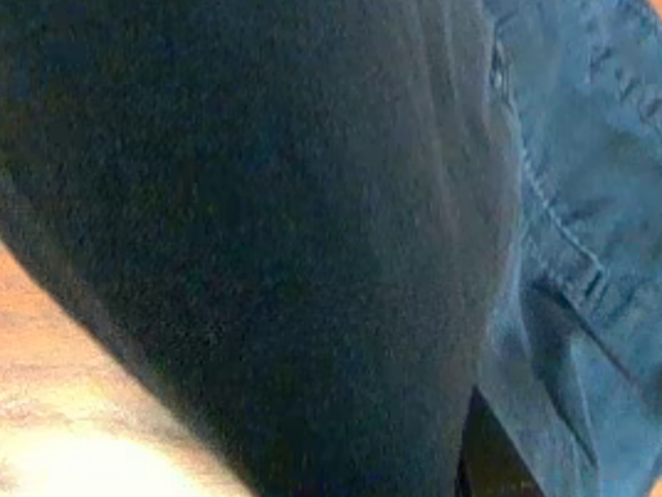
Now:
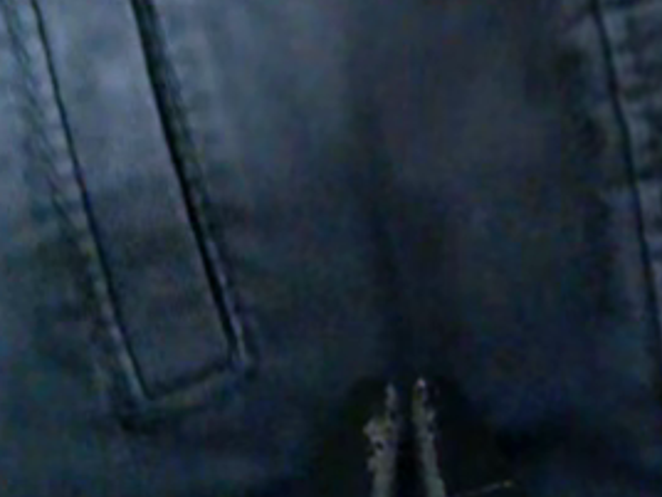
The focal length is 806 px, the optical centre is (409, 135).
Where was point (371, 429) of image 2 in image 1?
on the gripper
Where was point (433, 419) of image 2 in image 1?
on the gripper
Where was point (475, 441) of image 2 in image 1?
on the gripper
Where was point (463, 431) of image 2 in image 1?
on the gripper
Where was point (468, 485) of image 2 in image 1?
on the gripper
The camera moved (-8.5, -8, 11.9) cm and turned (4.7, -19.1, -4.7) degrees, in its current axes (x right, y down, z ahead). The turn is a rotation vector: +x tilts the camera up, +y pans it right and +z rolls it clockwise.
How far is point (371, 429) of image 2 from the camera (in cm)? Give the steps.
Same point in image 1: it moves with the camera, so can't triangulate
Depth ≈ 7.8 cm
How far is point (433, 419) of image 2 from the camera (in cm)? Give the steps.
Same point in image 1: it moves with the camera, so can't triangulate
Depth ≈ 8.0 cm
